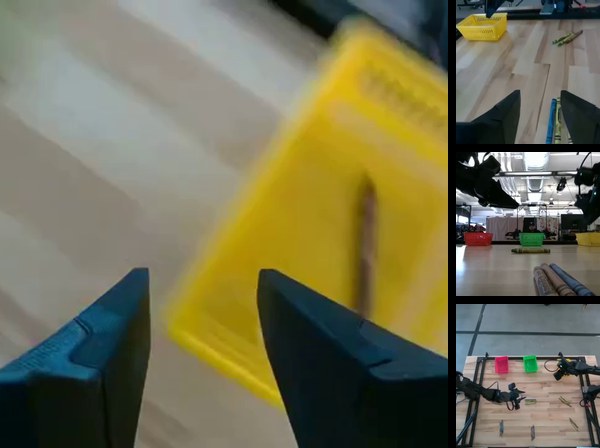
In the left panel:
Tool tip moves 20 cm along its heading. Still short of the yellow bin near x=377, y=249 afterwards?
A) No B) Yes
A

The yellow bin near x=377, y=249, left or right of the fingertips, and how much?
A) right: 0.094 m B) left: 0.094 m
A

